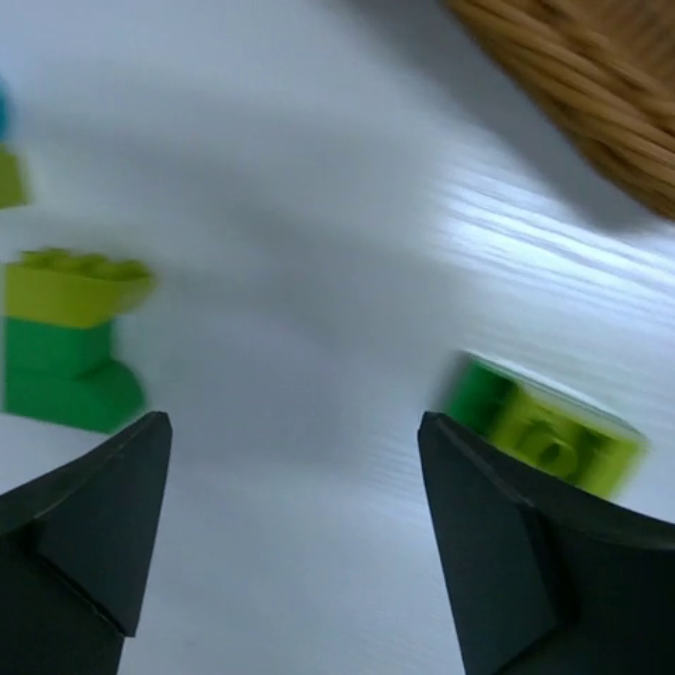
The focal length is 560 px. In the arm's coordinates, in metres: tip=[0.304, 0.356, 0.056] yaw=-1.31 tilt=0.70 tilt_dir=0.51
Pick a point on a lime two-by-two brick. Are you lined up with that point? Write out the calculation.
Lime two-by-two brick: at (63, 298)
Going straight down, the gripper lands at: (331, 369)
Gap right in the picture ≈ -0.090 m
Gap up in the picture ≈ 0.029 m
Picture right, in the arm's axes = (cos(yaw), sin(yaw)) = (cos(-1.31), sin(-1.31)) = (0.258, -0.966)
Picture up, in the arm's axes = (-sin(yaw), cos(yaw)) = (0.966, 0.258)
Move = gap right × picture right + gap up × picture up = -0.090 × (0.258, -0.966) + 0.029 × (0.966, 0.258) = (0.005, 0.094) m
Target = tip + move = (0.304, 0.356) + (0.005, 0.094) = (0.309, 0.450) m
Distance to move = √(0.005² + 0.094²) = 0.094 m
Lined up (within 0.02 m)? 0.094 ≥ 0.02, so no
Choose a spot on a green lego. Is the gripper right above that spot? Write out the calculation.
Green lego: at (561, 435)
Going straight down, the gripper lands at: (331, 369)
Gap right in the picture ≈ 0.079 m
Gap up in the picture ≈ -0.013 m
Picture right, in the arm's axes = (cos(yaw), sin(yaw)) = (cos(-1.31), sin(-1.31)) = (0.258, -0.966)
Picture up, in the arm's axes = (-sin(yaw), cos(yaw)) = (0.966, 0.258)
Move = gap right × picture right + gap up × picture up = 0.079 × (0.258, -0.966) + (-0.013) × (0.966, 0.258) = (0.008, -0.080) m
Target = tip + move = (0.304, 0.356) + (0.008, -0.080) = (0.312, 0.276) m
Distance to move = √(0.008² + (-0.080)²) = 0.080 m
Lined up (within 0.02 m)? 0.080 ≥ 0.02, so no
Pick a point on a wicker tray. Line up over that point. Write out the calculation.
Wicker tray: at (639, 78)
Going straight down, the gripper lands at: (331, 369)
Gap right in the picture ≈ 0.081 m
Gap up in the picture ≈ 0.086 m
Picture right, in the arm's axes = (cos(yaw), sin(yaw)) = (cos(-1.31), sin(-1.31)) = (0.258, -0.966)
Picture up, in the arm's axes = (-sin(yaw), cos(yaw)) = (0.966, 0.258)
Move = gap right × picture right + gap up × picture up = 0.081 × (0.258, -0.966) + 0.086 × (0.966, 0.258) = (0.104, -0.056) m
Target = tip + move = (0.304, 0.356) + (0.104, -0.056) = (0.408, 0.300) m
Distance to move = √(0.104² + (-0.056)²) = 0.118 m
Lined up before the move (within 0.02 m)? 0.118 ≥ 0.02, so no
